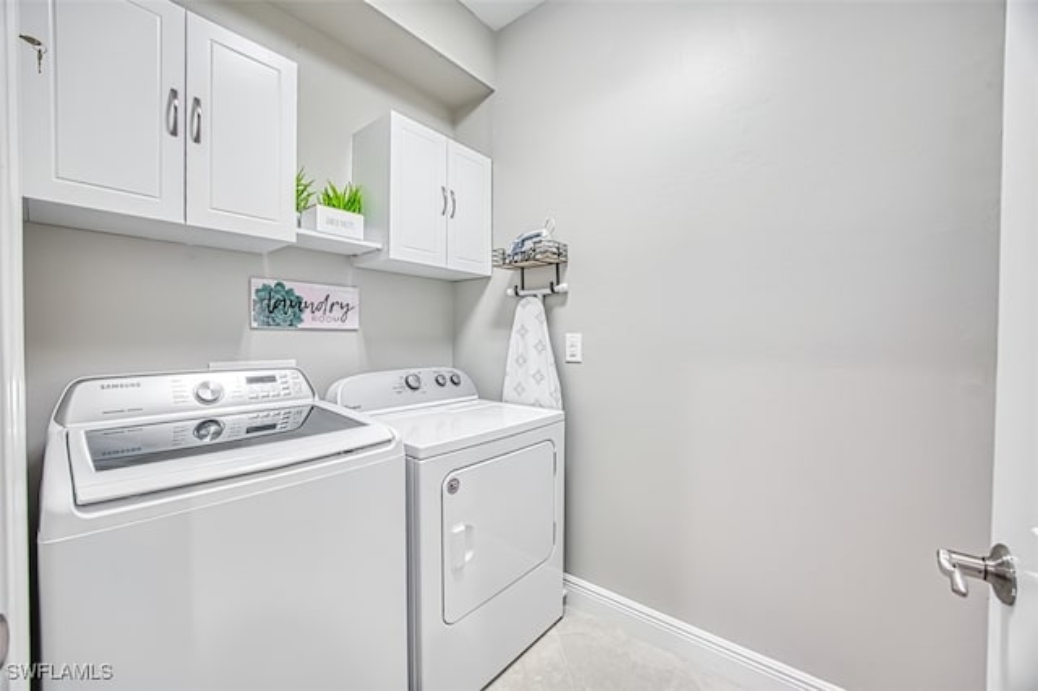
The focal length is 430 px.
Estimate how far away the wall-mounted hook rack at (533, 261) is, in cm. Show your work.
Opposite edges: (492, 260), (568, 260)
Actual span: about 35.9 cm
Span in pixels = 568 - 492 = 76 px
Depth = focal length * actual span / span in pixels = 430 * 35.9 / 76 = 203.1 cm
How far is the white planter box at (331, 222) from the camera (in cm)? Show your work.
Opposite edges: (300, 214), (363, 228)
Actual span: about 25.4 cm
Span in pixels = sqrt((363 - 300)^2 + (228 - 214)^2) = 65 px
Depth = focal length * actual span / span in pixels = 430 * 25.4 / 65 = 168.0 cm
